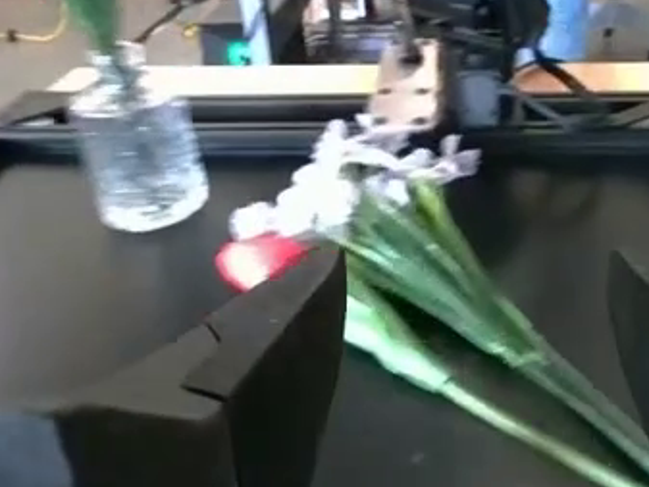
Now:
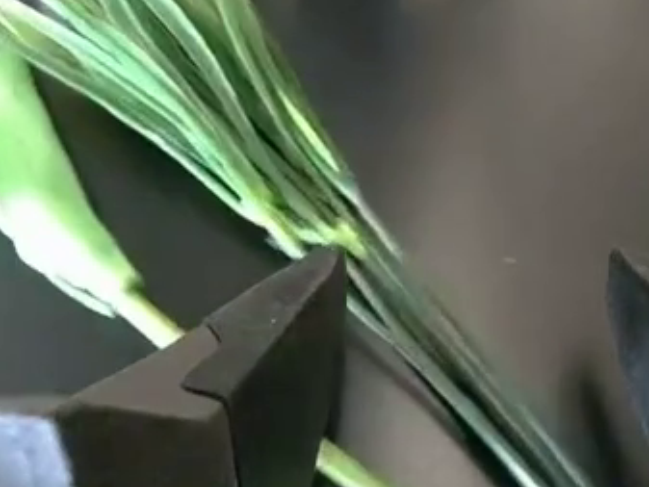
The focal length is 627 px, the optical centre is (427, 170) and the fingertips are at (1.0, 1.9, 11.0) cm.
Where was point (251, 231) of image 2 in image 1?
[497, 361]
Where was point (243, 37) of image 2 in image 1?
[463, 252]
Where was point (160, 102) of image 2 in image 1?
[427, 285]
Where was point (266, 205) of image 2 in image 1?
[497, 342]
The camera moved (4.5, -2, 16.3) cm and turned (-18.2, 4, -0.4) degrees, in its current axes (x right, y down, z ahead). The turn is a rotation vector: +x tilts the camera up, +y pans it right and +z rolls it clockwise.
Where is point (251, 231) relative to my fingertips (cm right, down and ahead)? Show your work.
Match in image 1: (497, 361)
Lens distortion: small
With the camera's turn undone = (497, 361) rotated by (18.2, -4, 0.4) degrees = (450, 156)
Disparity in x = 450 - 251 = 199 px
Pixels from centre = 450 - 427 = 23 px
Depth = (focal length × move right - pixels from centre × move ahead) / disparity = (627 × 4.5 - 23 × 16.3) / 199 = (2821.5 - 374.9) / 199 = 2446.6 / 199 = 12.3 cm
Right of the camera = (x - centre x) × depth / focal length = (251 - 427) × 12.3 / 627 = -3.5 cm
Down from the camera = (y - centre y) × depth / focal length = (231 - 170) × 12.3 / 627 = 1.2 cm
Offset = (right, down, depth) - fingertips = (-3.5, 1.2, 12.3) - (1.0, 1.9, 11.0) = (-4.5, -0.7, 1.3) cm
Would closing now pinch that exact spot? maybe
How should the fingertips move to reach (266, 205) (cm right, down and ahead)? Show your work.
Match in image 1: (497, 342)
Lens distortion: small
With the camera's turn undone = (497, 342) rotated by (18.2, -4, 0.4) degrees = (450, 139)
Disparity in x = 450 - 266 = 184 px
Pixels from centre = 450 - 427 = 23 px
Depth = (focal length × move right - pixels from centre × move ahead) / disparity = (627 × 4.5 - 23 × 16.3) / 184 = (2821.5 - 374.9) / 184 = 2446.6 / 184 = 13.3 cm
Right of the camera = (x - centre x) × depth / focal length = (266 - 427) × 13.3 / 627 = -3.4 cm
Down from the camera = (y - centre y) × depth / focal length = (205 - 170) × 13.3 / 627 = 0.7 cm
Offset = (right, down, depth) - fingertips = (-3.4, 0.7, 13.3) - (1.0, 1.9, 11.0) = (-4.4, -1.2, 2.3) cm
Would closing now pinch that exact spot? no
